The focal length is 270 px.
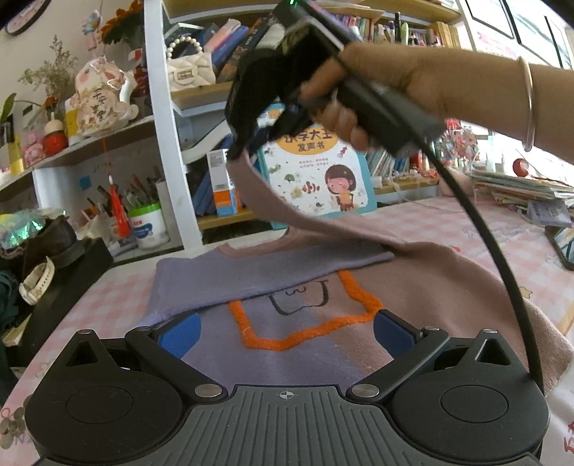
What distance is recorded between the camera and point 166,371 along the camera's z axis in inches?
2.62

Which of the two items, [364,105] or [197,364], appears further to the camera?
[197,364]

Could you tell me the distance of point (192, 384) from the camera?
2.45 inches

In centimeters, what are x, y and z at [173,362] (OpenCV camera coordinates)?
(-3.5, 3.6, 7.2)

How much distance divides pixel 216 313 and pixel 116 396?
0.22 m

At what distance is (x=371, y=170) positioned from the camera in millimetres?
669

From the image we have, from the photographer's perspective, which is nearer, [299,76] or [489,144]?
[299,76]

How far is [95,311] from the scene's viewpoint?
1.056 ft

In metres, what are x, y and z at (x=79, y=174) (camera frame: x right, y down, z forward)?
(-0.705, -0.244, 0.677)

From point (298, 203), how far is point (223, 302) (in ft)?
1.10

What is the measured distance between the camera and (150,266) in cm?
47.3

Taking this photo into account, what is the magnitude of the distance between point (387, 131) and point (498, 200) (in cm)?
53.4

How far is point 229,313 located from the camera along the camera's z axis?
0.27 m

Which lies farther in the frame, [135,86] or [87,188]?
[87,188]

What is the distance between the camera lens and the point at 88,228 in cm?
54.1

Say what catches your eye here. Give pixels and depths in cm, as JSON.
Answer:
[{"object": "pink checked tablecloth", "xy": [502, 233], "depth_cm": 34.7}, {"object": "teal-edged picture book", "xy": [323, 179], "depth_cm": 57.2}, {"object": "bookshelf", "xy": [161, 125], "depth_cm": 45.5}, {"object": "sweater", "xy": [305, 322], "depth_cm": 23.2}]

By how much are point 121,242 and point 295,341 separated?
59.2cm

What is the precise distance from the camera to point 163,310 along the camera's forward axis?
0.886 ft
